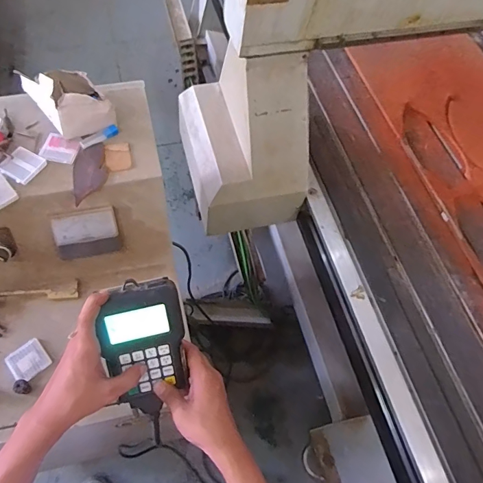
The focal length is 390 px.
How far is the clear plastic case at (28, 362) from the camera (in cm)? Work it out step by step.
Edge pixels: (10, 373), (45, 349)
Real span ~ 6.6 cm
Span in pixels = sqrt((45 - 10)**2 + (373 - 349)**2) = 42 px
Depth = focal length * real span / span in pixels = 390 * 6.6 / 42 = 61.3 cm
